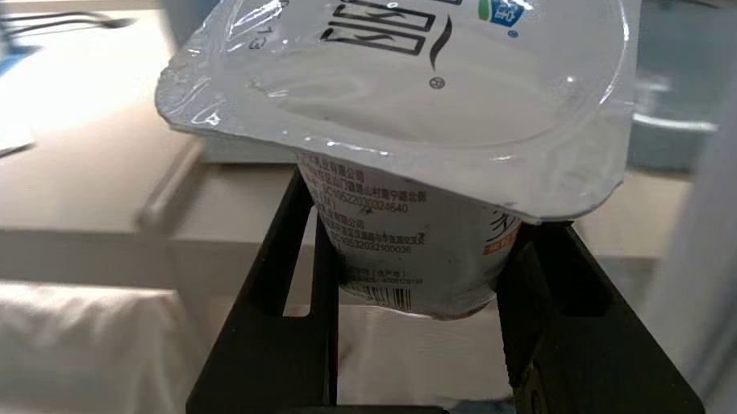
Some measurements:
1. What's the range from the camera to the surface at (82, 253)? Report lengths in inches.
22.5 inches
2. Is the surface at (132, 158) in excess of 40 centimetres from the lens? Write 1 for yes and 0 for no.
1
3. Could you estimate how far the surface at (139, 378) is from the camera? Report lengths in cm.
86.1 centimetres
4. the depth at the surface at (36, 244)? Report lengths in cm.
56.7 centimetres
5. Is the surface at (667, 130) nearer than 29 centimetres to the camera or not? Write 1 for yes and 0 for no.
0
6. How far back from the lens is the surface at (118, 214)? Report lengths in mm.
562 millimetres
